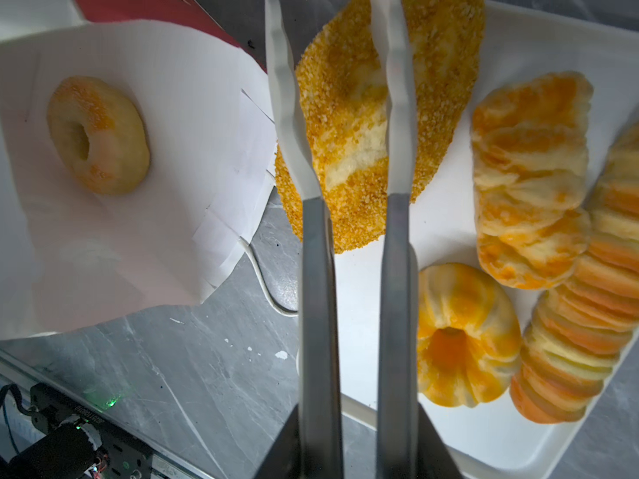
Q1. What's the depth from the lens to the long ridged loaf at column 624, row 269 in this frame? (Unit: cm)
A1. 16.8

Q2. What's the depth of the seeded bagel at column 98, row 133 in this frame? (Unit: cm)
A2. 24.4

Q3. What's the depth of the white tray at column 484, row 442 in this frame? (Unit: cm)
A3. 24.9

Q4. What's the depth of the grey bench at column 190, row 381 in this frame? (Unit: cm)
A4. 33.2

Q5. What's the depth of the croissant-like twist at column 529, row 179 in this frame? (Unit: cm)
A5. 16.1

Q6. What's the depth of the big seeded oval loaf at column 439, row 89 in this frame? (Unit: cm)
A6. 15.2

